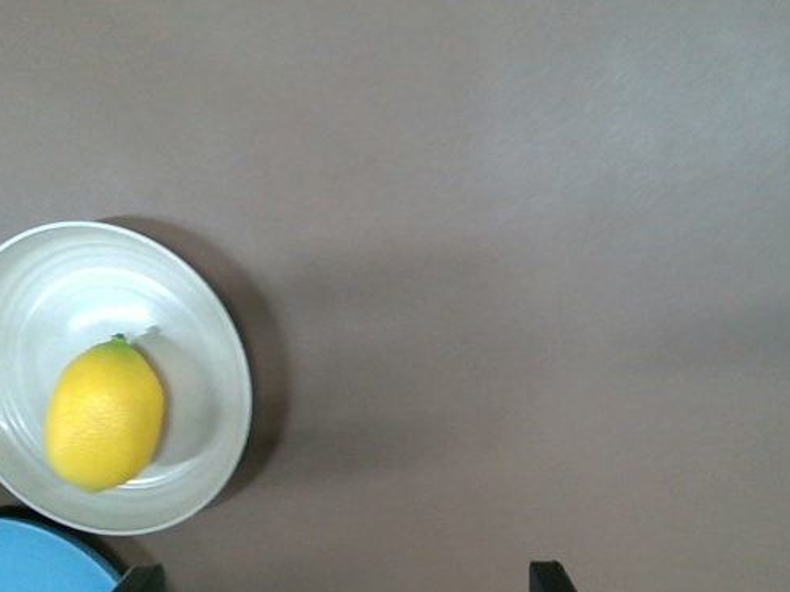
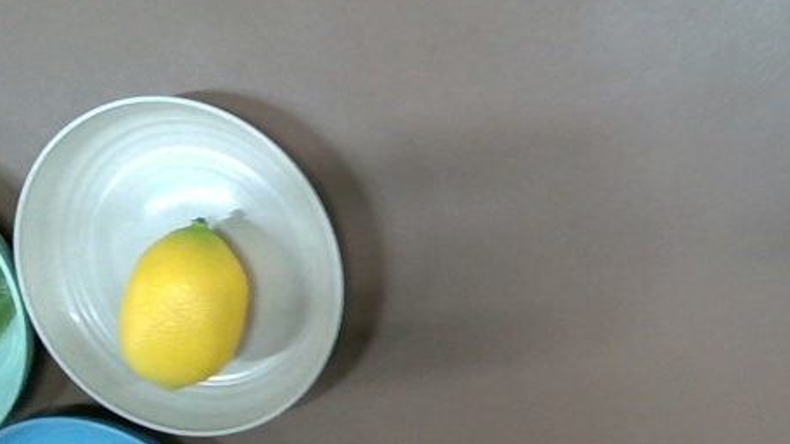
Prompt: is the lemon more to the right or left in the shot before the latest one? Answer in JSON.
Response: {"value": "left"}

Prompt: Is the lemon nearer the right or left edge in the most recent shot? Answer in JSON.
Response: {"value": "left"}

